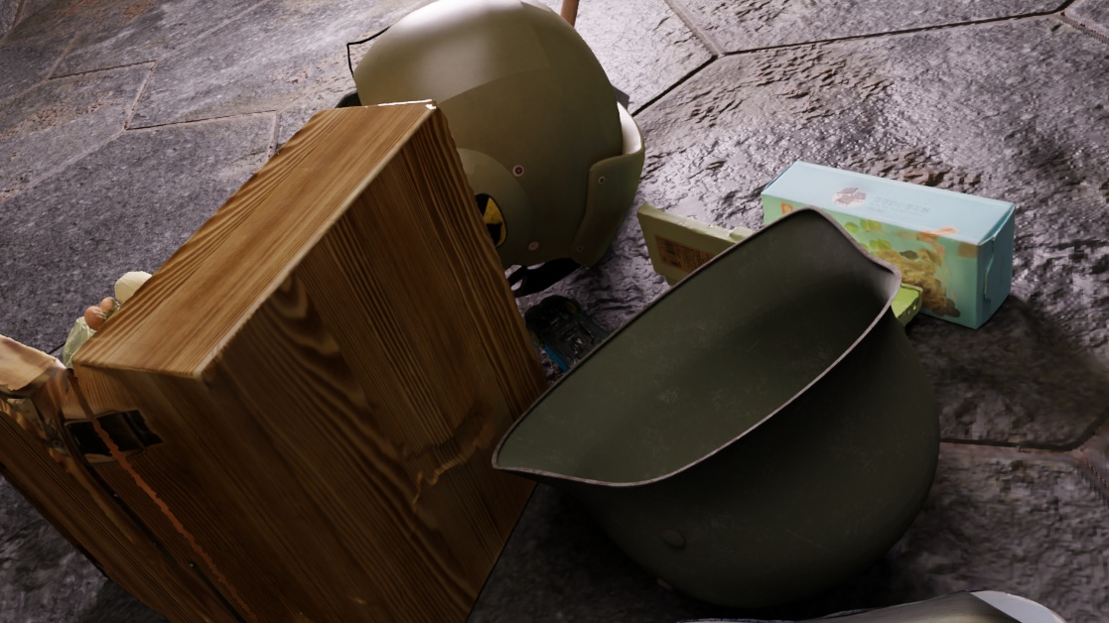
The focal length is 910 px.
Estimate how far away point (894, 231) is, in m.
0.641
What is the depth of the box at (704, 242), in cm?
66.3
